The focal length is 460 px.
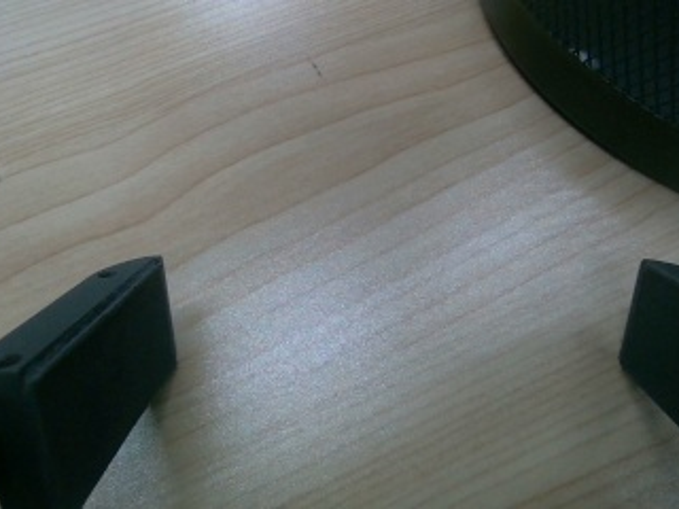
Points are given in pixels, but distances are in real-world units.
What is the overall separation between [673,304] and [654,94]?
0.067 metres

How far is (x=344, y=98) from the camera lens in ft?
0.452

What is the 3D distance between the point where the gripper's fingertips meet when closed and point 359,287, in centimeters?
0.8

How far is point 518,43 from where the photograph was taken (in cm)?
13.7

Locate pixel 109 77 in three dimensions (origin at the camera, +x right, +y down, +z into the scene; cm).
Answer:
(-7.0, -5.4, 14.3)

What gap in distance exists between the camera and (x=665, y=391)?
0.259ft

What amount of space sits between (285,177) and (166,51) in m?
0.061

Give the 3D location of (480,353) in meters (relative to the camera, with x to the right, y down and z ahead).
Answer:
(0.033, 0.023, 0.106)

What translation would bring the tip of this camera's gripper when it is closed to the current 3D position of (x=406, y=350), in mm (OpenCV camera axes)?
(2, 15, -6)

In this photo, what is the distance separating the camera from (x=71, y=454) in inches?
2.45

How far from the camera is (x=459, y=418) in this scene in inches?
3.97

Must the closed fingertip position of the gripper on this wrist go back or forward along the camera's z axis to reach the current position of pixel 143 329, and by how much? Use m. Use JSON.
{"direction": "back", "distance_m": 0.034}

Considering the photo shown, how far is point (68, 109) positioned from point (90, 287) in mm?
89

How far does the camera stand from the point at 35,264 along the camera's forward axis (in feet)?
0.391

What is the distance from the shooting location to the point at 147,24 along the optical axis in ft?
0.499

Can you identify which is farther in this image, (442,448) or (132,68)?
(132,68)

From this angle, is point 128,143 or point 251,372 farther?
point 128,143

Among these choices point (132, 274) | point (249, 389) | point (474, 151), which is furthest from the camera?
point (474, 151)

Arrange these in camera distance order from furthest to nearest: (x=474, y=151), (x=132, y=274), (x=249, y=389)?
1. (x=474, y=151)
2. (x=249, y=389)
3. (x=132, y=274)

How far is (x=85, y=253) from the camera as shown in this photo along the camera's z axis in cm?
12.0

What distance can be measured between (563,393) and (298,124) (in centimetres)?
9.9

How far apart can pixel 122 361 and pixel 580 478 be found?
9.3cm

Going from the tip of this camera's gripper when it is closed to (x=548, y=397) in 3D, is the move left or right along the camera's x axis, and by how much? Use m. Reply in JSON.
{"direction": "right", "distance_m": 0.034}

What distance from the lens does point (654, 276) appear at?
7.9 cm

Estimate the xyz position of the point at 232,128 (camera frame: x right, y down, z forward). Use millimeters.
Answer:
(-31, -37, 134)

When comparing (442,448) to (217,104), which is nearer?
(442,448)

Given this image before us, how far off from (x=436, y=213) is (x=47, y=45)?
135 millimetres
